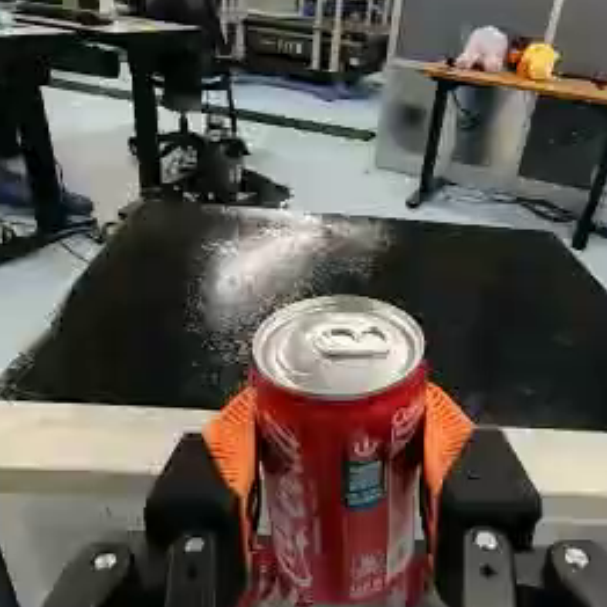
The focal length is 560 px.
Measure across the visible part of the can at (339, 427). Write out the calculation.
True span ~ 11.2 cm
Edges: (339, 297), (339, 601)
Span in pixels = 601 - 297 = 304 px
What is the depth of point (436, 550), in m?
0.136
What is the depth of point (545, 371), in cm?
39.4
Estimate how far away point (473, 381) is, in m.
0.377
